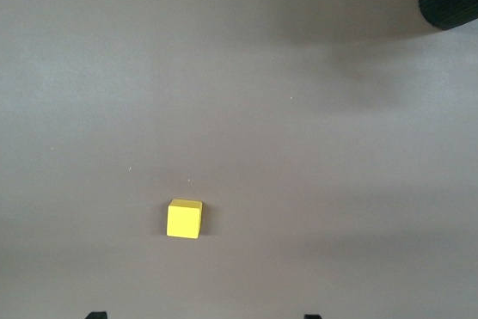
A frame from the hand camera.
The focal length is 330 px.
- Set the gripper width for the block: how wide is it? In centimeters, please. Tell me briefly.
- 5.4 cm, roughly.
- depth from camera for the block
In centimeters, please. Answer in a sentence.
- The block sits about 52.3 cm away.
